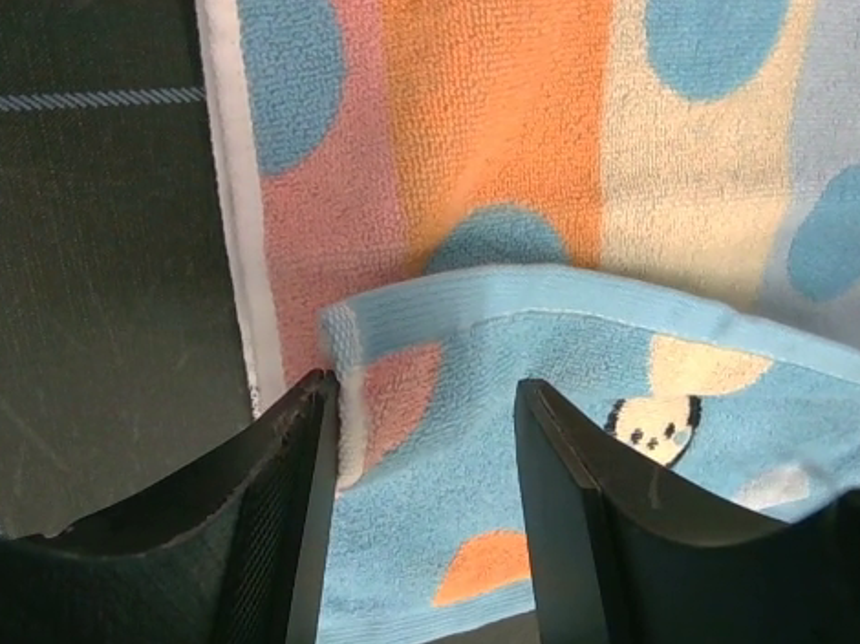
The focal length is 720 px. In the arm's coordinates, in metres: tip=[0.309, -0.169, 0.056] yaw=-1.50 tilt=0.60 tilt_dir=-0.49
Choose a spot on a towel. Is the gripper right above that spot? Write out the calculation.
Towel: pixel (646, 136)
Where the gripper would land: (386, 337)
Offset right in the picture ≈ 0.074 m
Offset up in the picture ≈ 0.044 m
Picture right, in the arm's axes = (cos(yaw), sin(yaw)) = (cos(-1.50), sin(-1.50)) = (0.071, -0.997)
Picture up, in the arm's axes = (-sin(yaw), cos(yaw)) = (0.997, 0.071)
Move = offset right · picture right + offset up · picture up = 0.074 · (0.071, -0.997) + 0.044 · (0.997, 0.071) = (0.049, -0.071) m
Goal = tip + move = (0.309, -0.169) + (0.049, -0.071) = (0.358, -0.240) m
Distance to move = √(0.049² + (-0.071)²) = 0.086 m
Lined up (within 0.02 m)? 0.086 ≥ 0.02, so no
